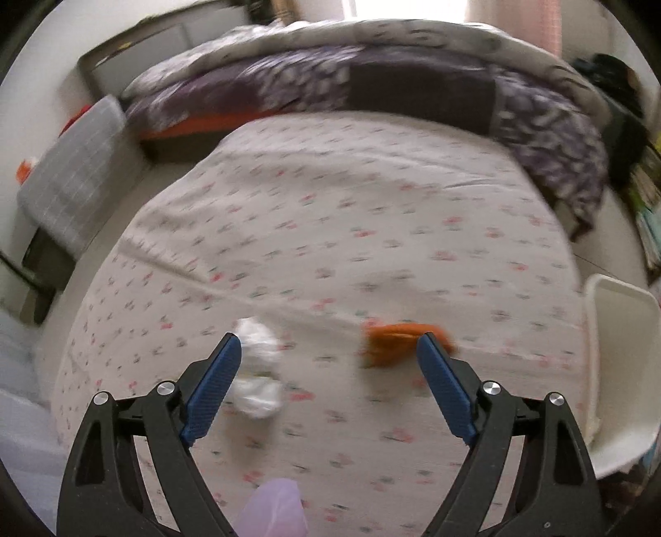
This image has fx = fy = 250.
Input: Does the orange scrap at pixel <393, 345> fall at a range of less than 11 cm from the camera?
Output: no
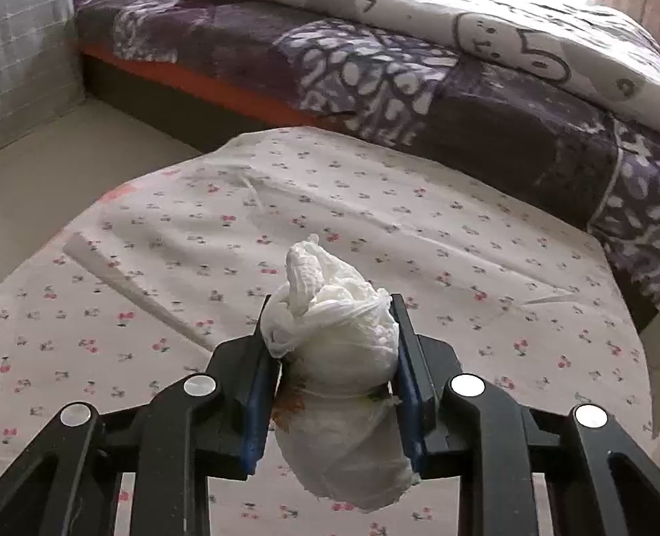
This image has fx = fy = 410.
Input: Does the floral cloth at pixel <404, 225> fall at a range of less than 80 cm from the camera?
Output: yes
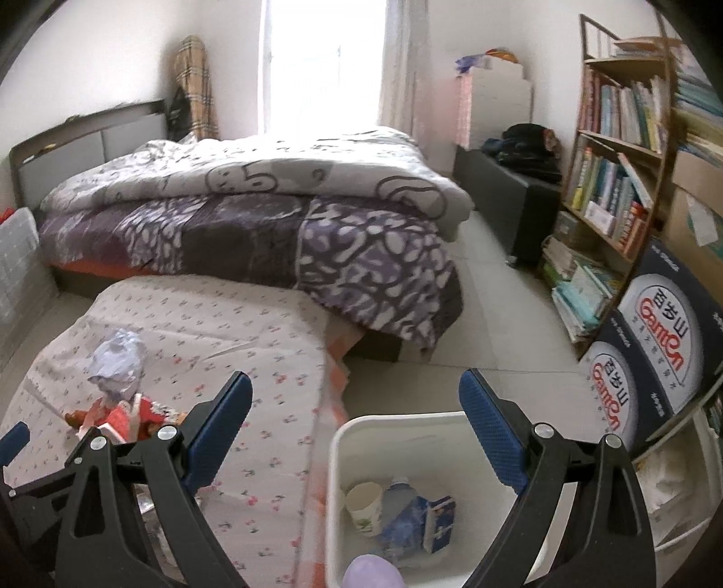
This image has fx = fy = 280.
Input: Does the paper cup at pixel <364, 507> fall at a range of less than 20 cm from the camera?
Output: no
